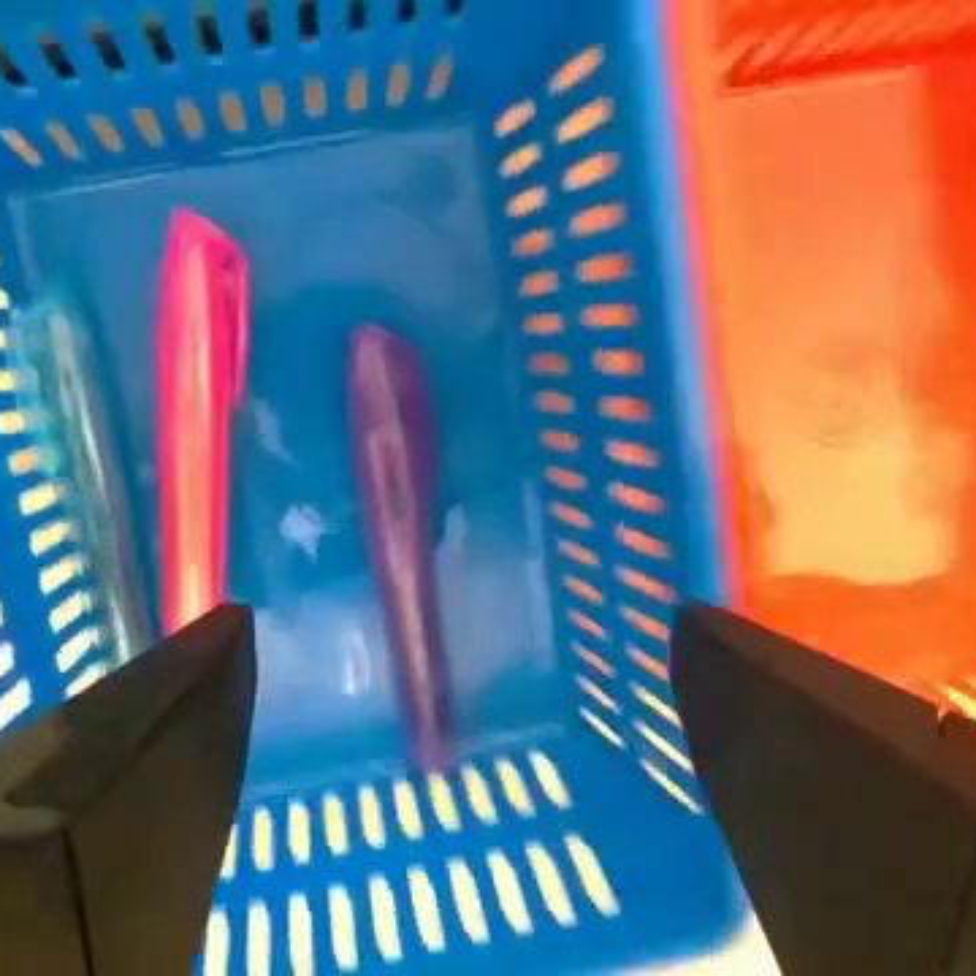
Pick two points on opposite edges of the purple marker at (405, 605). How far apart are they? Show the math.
Real size ≈ 8.5 cm
Opposite edges: (386, 333), (417, 763)
Apparent size = √((417 - 386)² + (763 - 333)²) = 431 px
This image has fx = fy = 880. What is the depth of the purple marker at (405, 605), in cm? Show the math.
Depth = focal length · real size / apparent size = 880 · 8.5 / 431 = 17.4 cm
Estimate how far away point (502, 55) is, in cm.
13.6
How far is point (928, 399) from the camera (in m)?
0.178
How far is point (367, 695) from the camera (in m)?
0.178
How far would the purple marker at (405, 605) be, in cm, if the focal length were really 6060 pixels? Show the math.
Depth = focal length · real size / apparent size = 6060 · 8.5 / 431 = 119.5 cm
